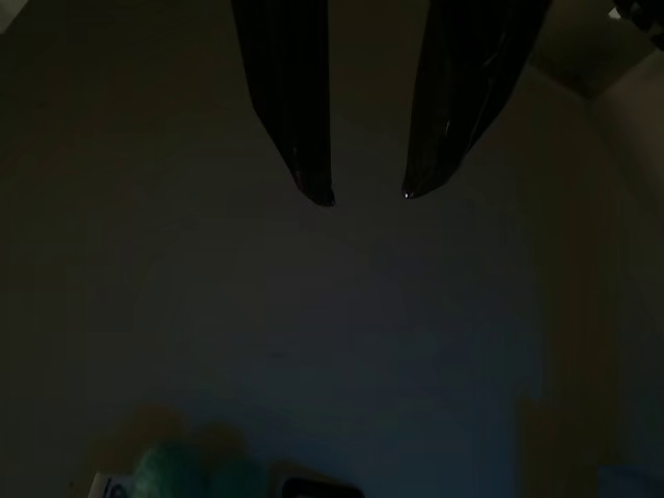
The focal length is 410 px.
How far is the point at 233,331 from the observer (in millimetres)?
270

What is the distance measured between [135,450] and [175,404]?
0.096ft

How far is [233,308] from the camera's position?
0.914 feet

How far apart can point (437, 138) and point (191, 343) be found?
217 millimetres

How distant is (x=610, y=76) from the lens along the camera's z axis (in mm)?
916

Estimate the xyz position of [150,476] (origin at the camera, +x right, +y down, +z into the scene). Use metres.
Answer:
(-0.079, 0.099, 0.175)

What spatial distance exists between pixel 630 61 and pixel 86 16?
1.017 meters

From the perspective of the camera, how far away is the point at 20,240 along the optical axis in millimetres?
234

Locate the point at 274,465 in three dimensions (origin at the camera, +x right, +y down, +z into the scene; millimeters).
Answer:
(-35, 128, 238)

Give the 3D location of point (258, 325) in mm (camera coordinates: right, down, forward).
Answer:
(-51, 55, 281)

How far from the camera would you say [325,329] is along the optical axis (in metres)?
0.306

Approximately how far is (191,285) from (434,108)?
0.750 ft

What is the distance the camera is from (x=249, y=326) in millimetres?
277

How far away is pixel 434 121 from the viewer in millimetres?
83

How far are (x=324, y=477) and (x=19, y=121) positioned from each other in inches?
11.86

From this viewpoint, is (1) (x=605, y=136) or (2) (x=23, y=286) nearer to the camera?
(2) (x=23, y=286)

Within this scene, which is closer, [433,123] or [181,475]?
[433,123]

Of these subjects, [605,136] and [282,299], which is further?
[605,136]

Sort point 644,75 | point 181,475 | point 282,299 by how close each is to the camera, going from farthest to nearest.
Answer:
point 644,75 > point 282,299 > point 181,475

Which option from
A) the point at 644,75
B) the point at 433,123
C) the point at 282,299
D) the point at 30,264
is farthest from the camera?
the point at 644,75

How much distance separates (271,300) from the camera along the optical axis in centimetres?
29.6

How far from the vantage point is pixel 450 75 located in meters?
0.072

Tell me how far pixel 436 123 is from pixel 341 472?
24.3 centimetres
